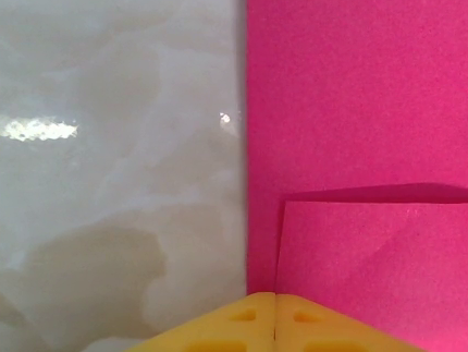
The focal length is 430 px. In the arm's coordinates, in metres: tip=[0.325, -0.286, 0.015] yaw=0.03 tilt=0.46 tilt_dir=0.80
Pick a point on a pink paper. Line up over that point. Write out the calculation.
Pink paper: pixel (426, 272)
Where the gripper would land: (274, 312)
Gap right in the image ≈ 0.037 m
Gap up in the image ≈ 0.006 m
Image right, in the arm's axes = (cos(yaw), sin(yaw)) = (cos(0.03), sin(0.03)) = (1.000, 0.030)
Image up, in the arm's axes = (-sin(yaw), cos(yaw)) = (-0.030, 1.000)
Move = gap right × image right + gap up × image up = 0.037 × (1.000, 0.030) + 0.006 × (-0.030, 1.000) = (0.037, 0.007) m
Goal = tip + move = (0.325, -0.286) + (0.037, 0.007) = (0.362, -0.279) m
Distance to move = √(0.037² + 0.007²) = 0.038 m
Lined up before moving (within 0.02 m)? 0.038 ≥ 0.02, so no
